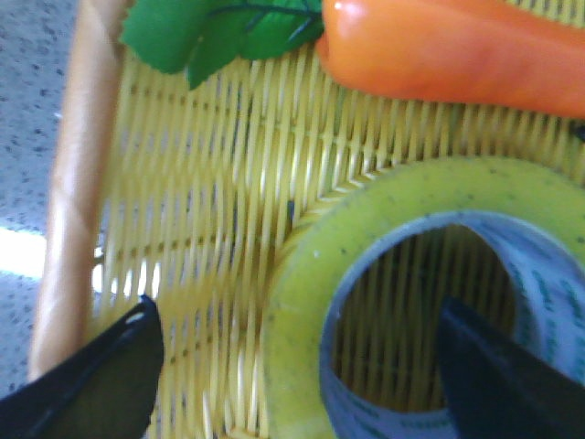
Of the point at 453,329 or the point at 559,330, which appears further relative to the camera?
the point at 559,330

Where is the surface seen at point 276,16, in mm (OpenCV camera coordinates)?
(-6, -61, 143)

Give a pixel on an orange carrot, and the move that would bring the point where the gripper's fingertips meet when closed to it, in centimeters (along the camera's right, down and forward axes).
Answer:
(458, 54), offset (4.9, -8.0, 2.2)

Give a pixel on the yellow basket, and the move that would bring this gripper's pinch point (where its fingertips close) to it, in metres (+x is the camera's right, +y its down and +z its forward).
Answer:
(79, 182), offset (-0.055, -0.039, -0.004)

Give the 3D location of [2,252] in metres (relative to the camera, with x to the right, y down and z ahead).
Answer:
(-0.116, 0.017, 0.178)

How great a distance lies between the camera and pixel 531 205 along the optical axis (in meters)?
0.124

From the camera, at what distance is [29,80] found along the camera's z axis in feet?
0.584

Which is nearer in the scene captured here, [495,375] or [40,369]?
[495,375]

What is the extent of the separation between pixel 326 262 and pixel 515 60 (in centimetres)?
8.8

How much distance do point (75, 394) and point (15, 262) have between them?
126mm

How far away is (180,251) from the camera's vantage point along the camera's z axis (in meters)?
0.146

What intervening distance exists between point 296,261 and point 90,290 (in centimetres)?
5.4

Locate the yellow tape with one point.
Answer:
(366, 274)

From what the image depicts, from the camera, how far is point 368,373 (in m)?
0.174

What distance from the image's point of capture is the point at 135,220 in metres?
0.129

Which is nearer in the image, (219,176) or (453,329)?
(453,329)

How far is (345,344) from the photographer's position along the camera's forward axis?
17.3 cm

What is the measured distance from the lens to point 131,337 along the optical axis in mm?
96

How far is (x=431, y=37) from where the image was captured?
5.39 inches

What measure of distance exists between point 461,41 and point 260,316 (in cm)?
11.6
